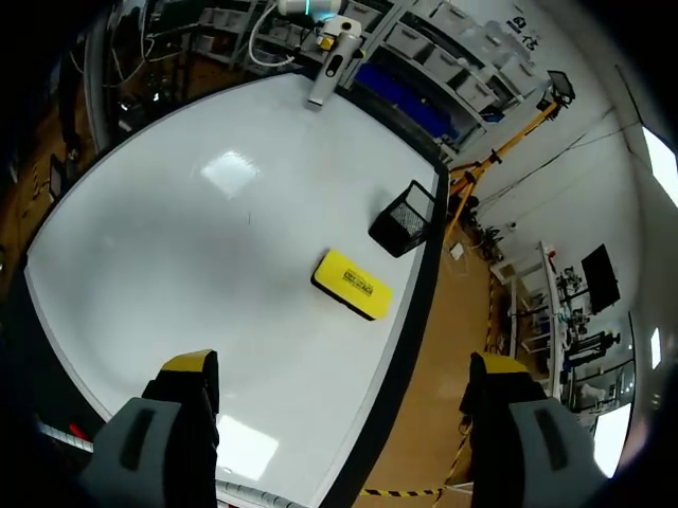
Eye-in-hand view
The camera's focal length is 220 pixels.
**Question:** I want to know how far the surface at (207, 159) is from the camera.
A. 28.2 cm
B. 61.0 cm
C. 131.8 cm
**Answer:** A.

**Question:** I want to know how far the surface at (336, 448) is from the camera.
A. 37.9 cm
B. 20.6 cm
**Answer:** B.

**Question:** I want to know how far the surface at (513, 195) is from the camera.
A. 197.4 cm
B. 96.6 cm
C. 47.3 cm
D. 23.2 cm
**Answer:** A.

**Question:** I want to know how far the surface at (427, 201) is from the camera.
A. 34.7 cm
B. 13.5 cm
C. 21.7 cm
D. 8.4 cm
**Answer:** A.

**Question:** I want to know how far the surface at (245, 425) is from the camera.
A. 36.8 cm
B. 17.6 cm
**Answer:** B.

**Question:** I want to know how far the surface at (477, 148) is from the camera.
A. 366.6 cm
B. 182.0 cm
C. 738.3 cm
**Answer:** B.

